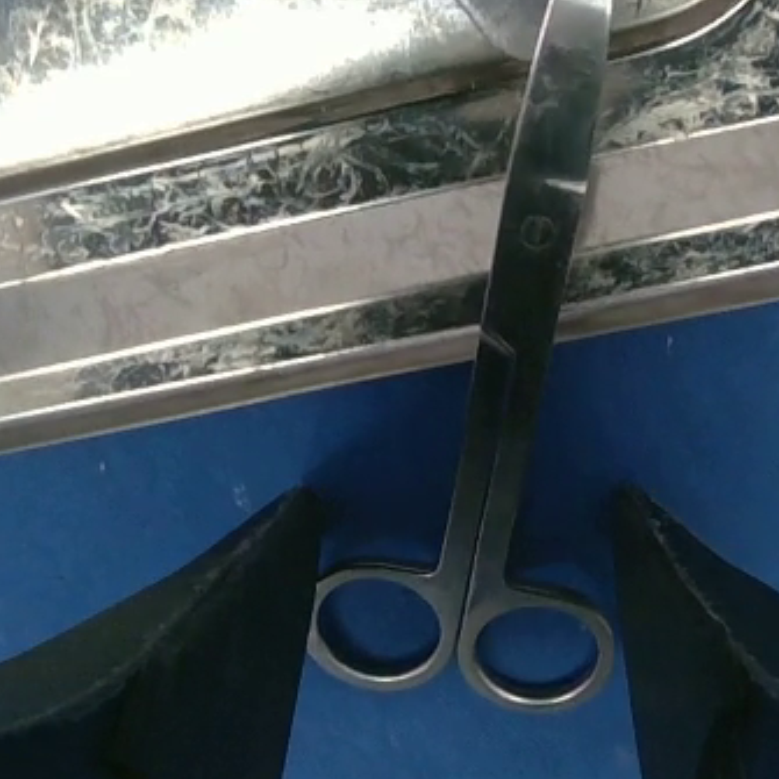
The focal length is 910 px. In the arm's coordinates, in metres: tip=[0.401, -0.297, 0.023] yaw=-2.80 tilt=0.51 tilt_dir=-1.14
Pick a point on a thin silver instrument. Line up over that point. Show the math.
Thin silver instrument: at (468, 589)
Going straight down, the gripper lands at: (467, 501)
Offset right in the picture: about 0.001 m
Offset up in the picture: about -0.013 m
Picture right, in the arm's axes = (cos(yaw), sin(yaw)) = (cos(-2.80), sin(-2.80)) = (-0.942, -0.335)
Picture up, in the arm's axes = (-sin(yaw), cos(yaw)) = (0.335, -0.942)
Move = offset right * picture right + offset up * picture up = 0.001 * (-0.942, -0.335) + (-0.013) * (0.335, -0.942) = (-0.005, 0.012) m
New position = tip + move = (0.401, -0.297) + (-0.005, 0.012) = (0.396, -0.285) m
Length of the move = sqrt((-0.005)^2 + 0.012^2) = 0.013 m
Lined up before moving (within 0.02 m)? 0.013 < 0.02, so yes
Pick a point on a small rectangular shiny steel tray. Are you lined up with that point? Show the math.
Small rectangular shiny steel tray: at (133, 124)
Going straight down, the gripper lands at: (467, 501)
Offset right in the picture: about -0.047 m
Offset up in the picture: about 0.060 m
Picture right, in the arm's axes = (cos(yaw), sin(yaw)) = (cos(-2.80), sin(-2.80)) = (-0.942, -0.335)
Picture up, in the arm's axes = (-sin(yaw), cos(yaw)) = (0.335, -0.942)
Move = offset right * picture right + offset up * picture up = -0.047 * (-0.942, -0.335) + 0.060 * (0.335, -0.942) = (0.064, -0.041) m
New position = tip + move = (0.401, -0.297) + (0.064, -0.041) = (0.465, -0.338) m
Length of the move = sqrt(0.064^2 + (-0.041)^2) = 0.076 m
Lined up (within 0.02 m)? 0.076 >= 0.02, so no
